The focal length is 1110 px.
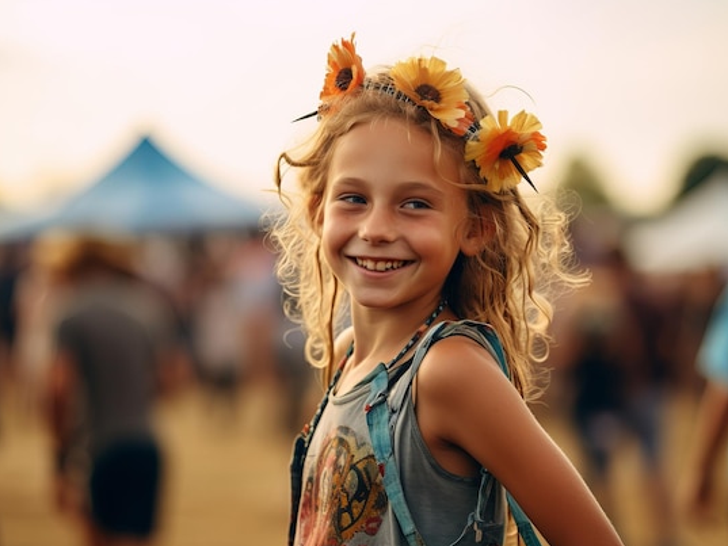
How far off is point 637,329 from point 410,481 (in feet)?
20.2

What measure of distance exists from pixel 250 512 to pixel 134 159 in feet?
21.1

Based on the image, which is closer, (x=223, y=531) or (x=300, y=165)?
(x=300, y=165)

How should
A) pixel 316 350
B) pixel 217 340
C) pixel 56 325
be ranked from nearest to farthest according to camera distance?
pixel 316 350 < pixel 56 325 < pixel 217 340

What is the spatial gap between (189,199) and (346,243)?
12.6 meters

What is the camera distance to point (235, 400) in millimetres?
14552

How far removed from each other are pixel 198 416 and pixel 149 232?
3.19m

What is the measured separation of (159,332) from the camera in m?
5.95

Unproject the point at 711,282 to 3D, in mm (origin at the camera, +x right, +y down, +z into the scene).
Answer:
(5251, 143, 16668)

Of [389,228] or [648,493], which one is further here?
[648,493]

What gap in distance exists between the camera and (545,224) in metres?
2.24

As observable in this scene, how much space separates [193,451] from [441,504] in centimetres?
1124

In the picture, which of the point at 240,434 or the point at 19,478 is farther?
the point at 240,434

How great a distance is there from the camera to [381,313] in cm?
209

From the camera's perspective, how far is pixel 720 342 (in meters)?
4.85

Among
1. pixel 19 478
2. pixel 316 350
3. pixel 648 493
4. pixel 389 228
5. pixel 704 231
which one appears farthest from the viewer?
pixel 704 231

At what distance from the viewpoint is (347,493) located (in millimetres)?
1887

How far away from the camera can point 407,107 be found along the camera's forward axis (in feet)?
6.59

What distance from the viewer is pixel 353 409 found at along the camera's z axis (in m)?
1.97

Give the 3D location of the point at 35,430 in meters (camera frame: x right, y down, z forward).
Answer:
(-4.40, 2.11, 14.90)

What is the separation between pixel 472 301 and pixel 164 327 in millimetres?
4411

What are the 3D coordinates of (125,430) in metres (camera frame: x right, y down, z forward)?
(-1.18, 0.78, 5.48)

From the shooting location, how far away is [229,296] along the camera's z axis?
14.0 meters
